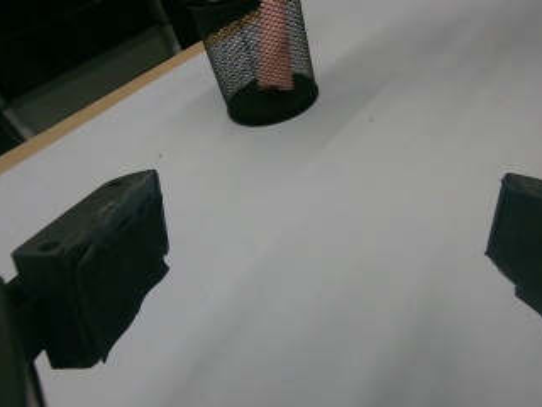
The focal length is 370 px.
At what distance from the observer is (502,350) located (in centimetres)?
13.4

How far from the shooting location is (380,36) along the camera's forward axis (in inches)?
15.21

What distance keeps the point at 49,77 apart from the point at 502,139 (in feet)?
5.74

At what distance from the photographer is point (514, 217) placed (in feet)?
0.26

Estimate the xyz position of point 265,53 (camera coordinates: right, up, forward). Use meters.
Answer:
(-0.004, 0.113, 0.278)

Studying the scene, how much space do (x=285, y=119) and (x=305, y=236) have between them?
0.431ft

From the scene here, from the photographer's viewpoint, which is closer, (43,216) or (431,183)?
(431,183)

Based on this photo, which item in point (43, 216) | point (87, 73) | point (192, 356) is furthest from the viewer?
point (87, 73)

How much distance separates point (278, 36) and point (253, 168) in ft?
0.33

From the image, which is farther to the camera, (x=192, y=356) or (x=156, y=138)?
(x=156, y=138)

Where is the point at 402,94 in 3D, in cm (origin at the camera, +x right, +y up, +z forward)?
(10.7, 8.9, 29.2)

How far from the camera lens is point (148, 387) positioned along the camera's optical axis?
0.17 m

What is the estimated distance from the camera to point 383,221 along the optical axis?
19.9 centimetres

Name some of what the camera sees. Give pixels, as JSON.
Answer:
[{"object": "black mesh cup", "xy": [266, 58]}]

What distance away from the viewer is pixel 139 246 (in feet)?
0.29

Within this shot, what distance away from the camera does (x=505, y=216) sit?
81 millimetres

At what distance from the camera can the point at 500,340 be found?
137 millimetres

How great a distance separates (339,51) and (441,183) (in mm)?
230
